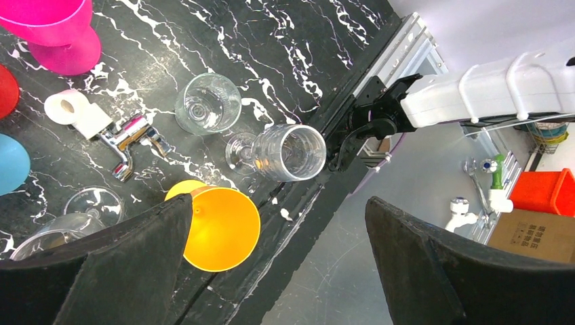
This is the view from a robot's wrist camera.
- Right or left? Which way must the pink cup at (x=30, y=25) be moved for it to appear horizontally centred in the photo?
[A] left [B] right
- [B] right
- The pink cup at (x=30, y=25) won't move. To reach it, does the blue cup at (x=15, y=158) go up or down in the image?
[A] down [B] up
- [B] up
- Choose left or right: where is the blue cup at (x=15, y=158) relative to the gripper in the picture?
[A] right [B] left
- [B] left
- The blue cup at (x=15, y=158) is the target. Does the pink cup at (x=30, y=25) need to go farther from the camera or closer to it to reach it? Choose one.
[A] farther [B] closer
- [A] farther
